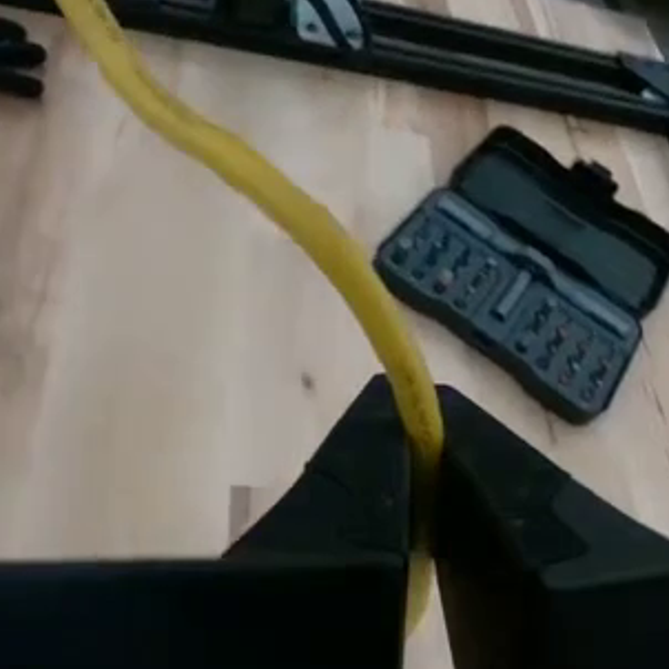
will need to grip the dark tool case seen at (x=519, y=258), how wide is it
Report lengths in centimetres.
15.3
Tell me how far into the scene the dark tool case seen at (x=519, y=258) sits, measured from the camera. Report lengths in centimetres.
43.9
